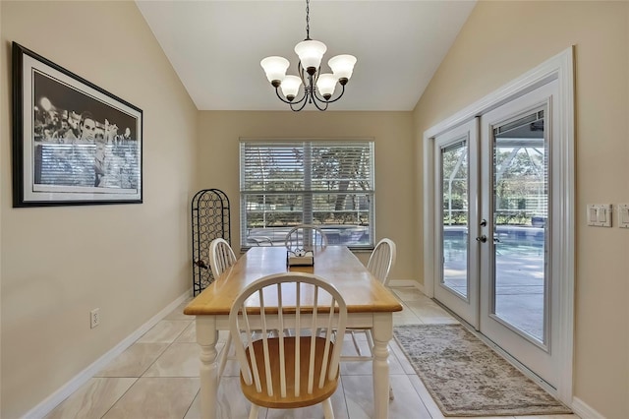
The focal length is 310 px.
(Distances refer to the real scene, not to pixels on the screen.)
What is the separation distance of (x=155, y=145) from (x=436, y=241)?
311cm

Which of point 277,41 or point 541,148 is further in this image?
point 277,41

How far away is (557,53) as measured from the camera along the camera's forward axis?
1.75m

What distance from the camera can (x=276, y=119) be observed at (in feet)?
12.9

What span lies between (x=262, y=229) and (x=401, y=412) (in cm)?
270

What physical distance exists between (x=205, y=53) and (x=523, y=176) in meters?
3.02

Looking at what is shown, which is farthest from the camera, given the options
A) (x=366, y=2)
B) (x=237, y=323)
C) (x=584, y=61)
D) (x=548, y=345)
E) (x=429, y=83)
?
(x=429, y=83)

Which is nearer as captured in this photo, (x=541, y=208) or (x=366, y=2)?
(x=541, y=208)

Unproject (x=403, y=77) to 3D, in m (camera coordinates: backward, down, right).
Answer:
(-3.43, -1.46, 0.98)

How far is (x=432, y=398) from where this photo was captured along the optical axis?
1.81m

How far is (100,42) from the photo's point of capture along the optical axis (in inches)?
86.0

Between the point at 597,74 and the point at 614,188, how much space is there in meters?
0.57

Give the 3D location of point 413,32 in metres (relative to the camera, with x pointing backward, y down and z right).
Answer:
(-2.91, -1.66, 0.93)

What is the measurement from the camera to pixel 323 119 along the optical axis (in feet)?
12.9

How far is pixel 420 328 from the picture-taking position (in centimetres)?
275

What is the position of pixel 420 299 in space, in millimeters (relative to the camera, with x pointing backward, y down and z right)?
(-3531, 1026, 1205)

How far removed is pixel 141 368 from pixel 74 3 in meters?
2.41

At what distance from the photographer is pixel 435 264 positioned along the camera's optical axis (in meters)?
3.55

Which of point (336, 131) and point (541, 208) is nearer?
point (541, 208)

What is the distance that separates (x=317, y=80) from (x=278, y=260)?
1.36m

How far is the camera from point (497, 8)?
2.30 metres

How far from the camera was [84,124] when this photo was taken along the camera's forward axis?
2018 millimetres

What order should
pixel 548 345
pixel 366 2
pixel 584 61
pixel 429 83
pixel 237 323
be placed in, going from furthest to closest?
pixel 429 83 → pixel 366 2 → pixel 548 345 → pixel 584 61 → pixel 237 323
